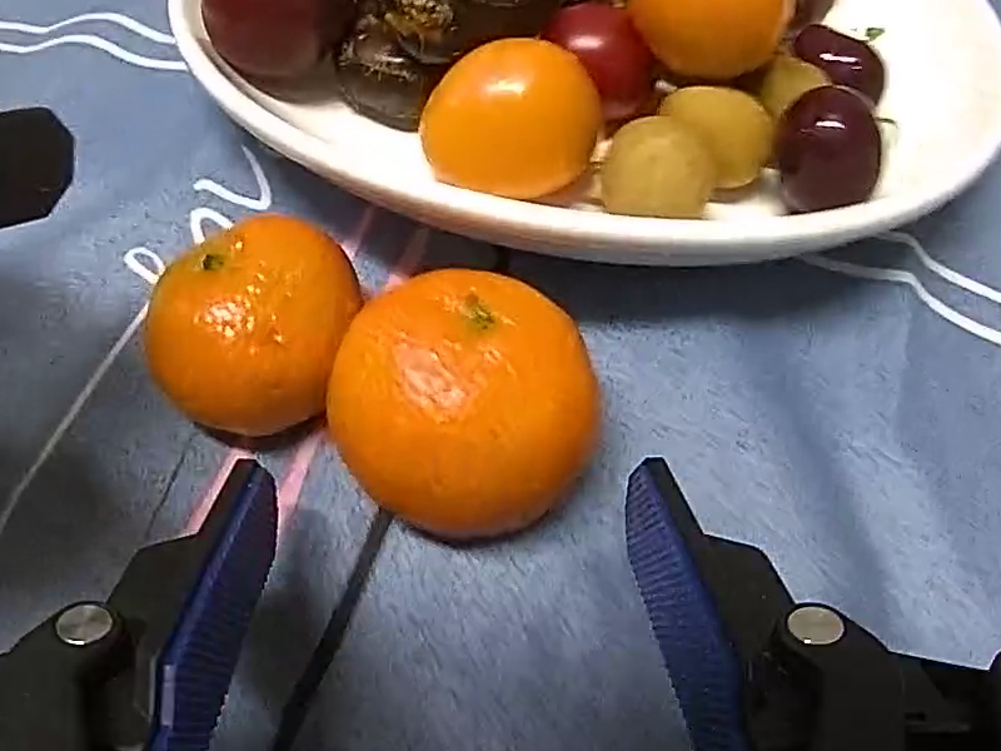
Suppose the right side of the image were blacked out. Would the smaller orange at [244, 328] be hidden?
no
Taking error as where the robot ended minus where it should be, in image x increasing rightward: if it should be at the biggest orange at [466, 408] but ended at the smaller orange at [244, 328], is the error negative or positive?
negative
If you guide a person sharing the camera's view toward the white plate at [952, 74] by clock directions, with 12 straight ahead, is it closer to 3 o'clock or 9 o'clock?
3 o'clock
